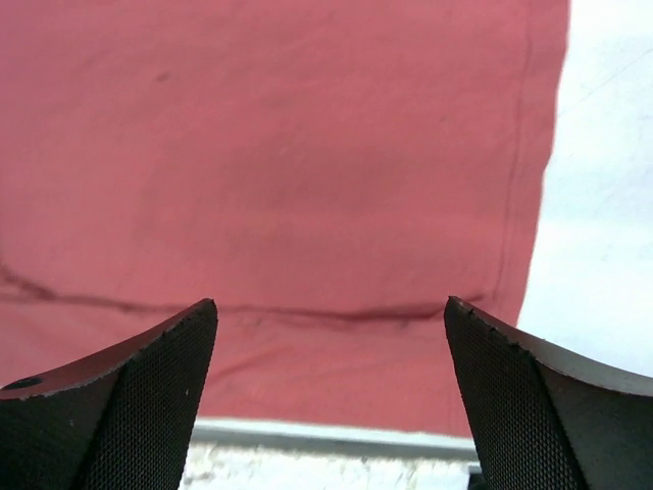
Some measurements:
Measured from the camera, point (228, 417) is 333 millimetres away.
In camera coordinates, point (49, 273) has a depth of 299 millimetres.
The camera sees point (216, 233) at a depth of 286 millimetres.
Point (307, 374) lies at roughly 314 millimetres from the camera.
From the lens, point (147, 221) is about 286 millimetres away.
